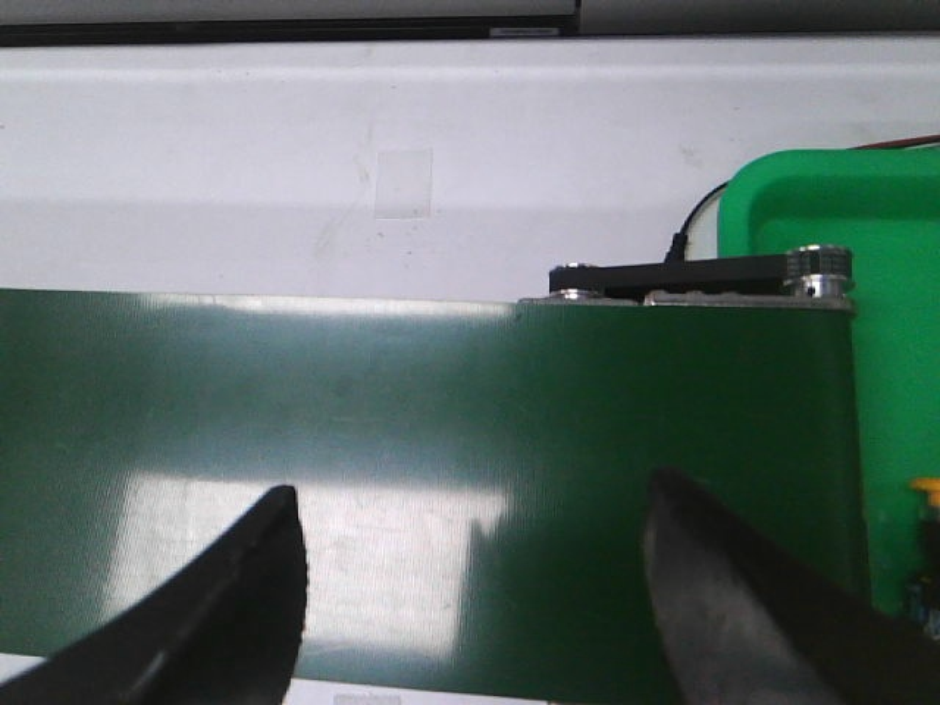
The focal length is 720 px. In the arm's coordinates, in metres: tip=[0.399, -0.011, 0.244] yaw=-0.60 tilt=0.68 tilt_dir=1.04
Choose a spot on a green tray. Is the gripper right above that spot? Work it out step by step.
Green tray: at (867, 201)
Where the gripper would land: (506, 558)
Gap right in the picture ≈ 0.168 m
Gap up in the picture ≈ 0.154 m
Picture right, in the arm's axes = (cos(yaw), sin(yaw)) = (cos(-0.60), sin(-0.60)) = (0.825, -0.565)
Picture up, in the arm's axes = (-sin(yaw), cos(yaw)) = (0.565, 0.825)
Move = gap right × picture right + gap up × picture up = 0.168 × (0.825, -0.565) + 0.154 × (0.565, 0.825) = (0.226, 0.032) m
Goal = tip + move = (0.399, -0.011) + (0.226, 0.032) = (0.625, 0.021) m
Length of the move = √(0.226² + 0.032²) = 0.228 m
Lined up (within 0.02 m)? 0.228 ≥ 0.02, so no
